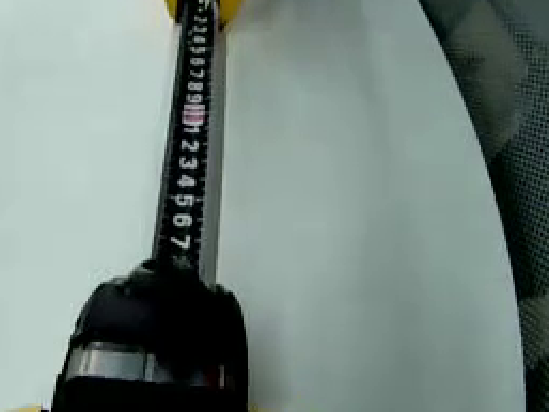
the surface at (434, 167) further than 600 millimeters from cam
no
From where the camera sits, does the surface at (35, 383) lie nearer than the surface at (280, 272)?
yes
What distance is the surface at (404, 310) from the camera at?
It's 194 millimeters away.
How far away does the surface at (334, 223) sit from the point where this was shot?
About 212 millimeters.
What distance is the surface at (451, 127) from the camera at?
Roughly 256 millimeters from the viewpoint.
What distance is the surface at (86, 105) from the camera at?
It's about 227 millimeters away.
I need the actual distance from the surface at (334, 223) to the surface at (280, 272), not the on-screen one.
Roughly 36 millimeters in a straight line.
